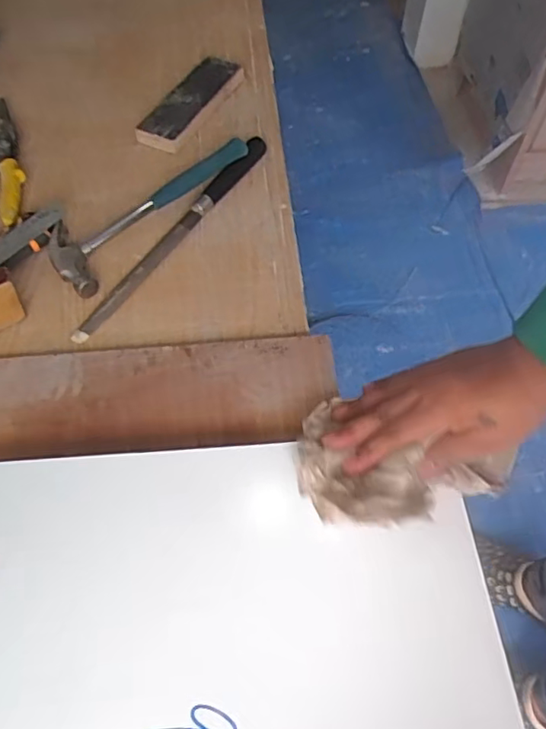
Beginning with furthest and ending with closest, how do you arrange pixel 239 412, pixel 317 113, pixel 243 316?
pixel 317 113 > pixel 243 316 > pixel 239 412

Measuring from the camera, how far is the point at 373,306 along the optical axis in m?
1.35

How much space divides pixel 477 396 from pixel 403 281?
39.62 inches

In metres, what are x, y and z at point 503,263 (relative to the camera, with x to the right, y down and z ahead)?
(0.541, -0.237, 1.434)

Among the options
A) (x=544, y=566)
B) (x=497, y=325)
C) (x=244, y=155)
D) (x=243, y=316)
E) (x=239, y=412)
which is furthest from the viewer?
(x=497, y=325)

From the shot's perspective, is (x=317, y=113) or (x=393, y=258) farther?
(x=317, y=113)

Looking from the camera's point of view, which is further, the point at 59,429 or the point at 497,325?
the point at 497,325

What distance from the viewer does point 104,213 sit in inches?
26.90

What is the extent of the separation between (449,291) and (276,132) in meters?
0.77

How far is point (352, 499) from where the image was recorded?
427 mm

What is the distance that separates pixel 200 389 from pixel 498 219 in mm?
1200

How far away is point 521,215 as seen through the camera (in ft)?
4.90

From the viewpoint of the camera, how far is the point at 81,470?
462 millimetres

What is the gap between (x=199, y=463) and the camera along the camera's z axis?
468 millimetres

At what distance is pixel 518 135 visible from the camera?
1332 mm

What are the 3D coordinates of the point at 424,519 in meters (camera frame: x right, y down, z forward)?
(0.102, 0.105, 0.404)

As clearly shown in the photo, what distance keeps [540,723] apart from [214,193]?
87.3cm

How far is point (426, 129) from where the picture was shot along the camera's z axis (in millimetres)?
1682

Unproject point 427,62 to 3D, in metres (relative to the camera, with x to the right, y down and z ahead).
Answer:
(0.447, -0.876, 1.774)

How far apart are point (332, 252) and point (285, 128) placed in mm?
449

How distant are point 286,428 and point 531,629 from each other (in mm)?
756

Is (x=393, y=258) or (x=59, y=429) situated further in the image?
(x=393, y=258)

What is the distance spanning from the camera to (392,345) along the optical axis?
51.37 inches
